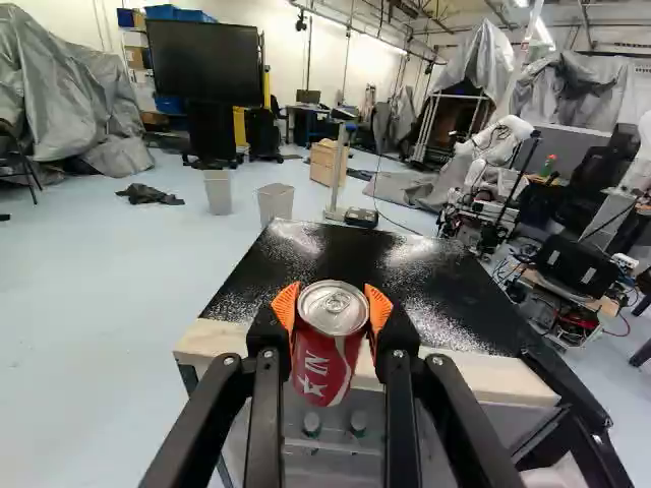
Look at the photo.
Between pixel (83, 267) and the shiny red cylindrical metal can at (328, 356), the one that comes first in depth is the shiny red cylindrical metal can at (328, 356).
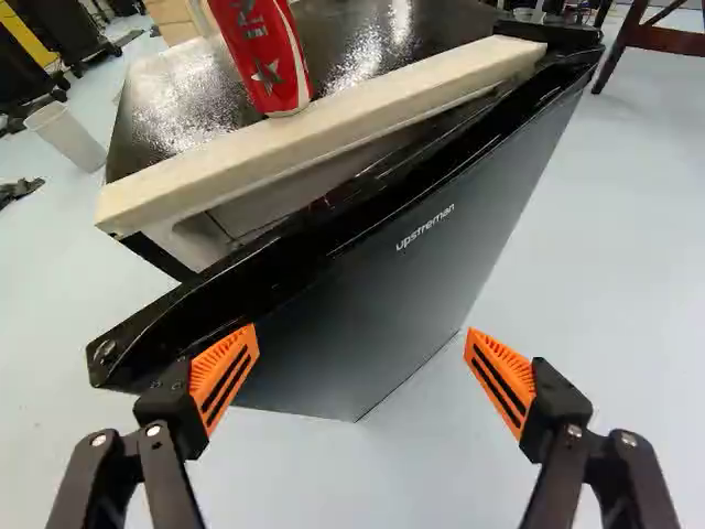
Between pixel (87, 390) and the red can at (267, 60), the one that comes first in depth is the red can at (267, 60).
